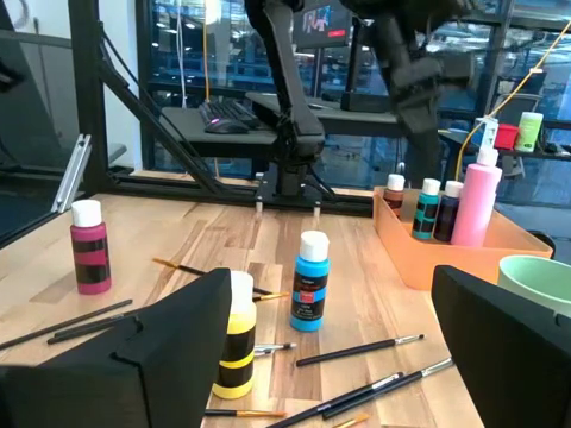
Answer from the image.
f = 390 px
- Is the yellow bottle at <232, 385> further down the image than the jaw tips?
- yes
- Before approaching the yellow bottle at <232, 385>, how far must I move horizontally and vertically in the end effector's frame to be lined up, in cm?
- 6.5 centimeters left, 17.4 centimeters down
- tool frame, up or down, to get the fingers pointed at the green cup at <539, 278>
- down
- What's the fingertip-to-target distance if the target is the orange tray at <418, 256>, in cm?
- approximately 39.0 centimeters
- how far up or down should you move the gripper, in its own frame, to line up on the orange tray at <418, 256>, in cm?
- 16.0 centimeters down
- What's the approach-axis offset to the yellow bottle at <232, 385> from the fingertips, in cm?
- approximately 13.6 centimeters
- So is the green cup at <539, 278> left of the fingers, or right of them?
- right
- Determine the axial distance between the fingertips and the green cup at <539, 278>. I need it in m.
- approximately 0.213 meters
